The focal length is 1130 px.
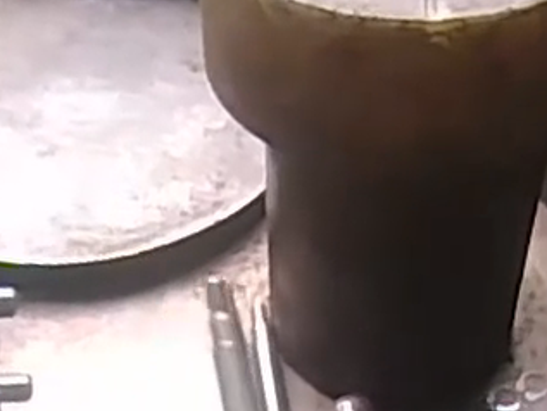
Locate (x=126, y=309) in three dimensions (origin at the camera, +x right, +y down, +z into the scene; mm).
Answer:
(-71, 50, 549)

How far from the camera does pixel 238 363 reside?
37.2 cm

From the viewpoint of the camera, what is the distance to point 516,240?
48.1 centimetres

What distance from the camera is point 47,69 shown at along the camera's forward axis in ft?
2.091

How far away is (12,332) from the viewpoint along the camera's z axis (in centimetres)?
54.0

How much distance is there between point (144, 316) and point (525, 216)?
189 millimetres

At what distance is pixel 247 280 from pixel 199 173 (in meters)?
0.063

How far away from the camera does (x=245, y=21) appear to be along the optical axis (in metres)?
0.374

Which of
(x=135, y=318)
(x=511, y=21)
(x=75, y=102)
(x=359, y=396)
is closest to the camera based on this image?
(x=511, y=21)

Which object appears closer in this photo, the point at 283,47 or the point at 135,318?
the point at 283,47

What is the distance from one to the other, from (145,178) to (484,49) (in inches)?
10.30

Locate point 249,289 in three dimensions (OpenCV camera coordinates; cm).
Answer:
(-1.2, 4.0, 55.2)

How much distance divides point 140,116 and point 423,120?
26.7cm

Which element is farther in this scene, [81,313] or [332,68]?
[81,313]

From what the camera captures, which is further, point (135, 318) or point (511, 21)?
point (135, 318)

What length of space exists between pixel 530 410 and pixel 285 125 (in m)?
0.194

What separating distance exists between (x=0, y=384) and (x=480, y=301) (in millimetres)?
205

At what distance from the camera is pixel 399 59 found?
352 mm

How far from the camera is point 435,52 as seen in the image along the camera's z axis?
0.350 m

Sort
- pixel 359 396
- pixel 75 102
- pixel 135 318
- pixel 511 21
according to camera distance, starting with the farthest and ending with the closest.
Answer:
pixel 75 102 > pixel 135 318 > pixel 359 396 > pixel 511 21

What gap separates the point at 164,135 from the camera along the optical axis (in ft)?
1.955

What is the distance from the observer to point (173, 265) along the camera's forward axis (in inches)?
21.84

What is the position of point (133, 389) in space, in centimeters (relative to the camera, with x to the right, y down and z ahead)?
(-6.4, 8.4, 51.9)
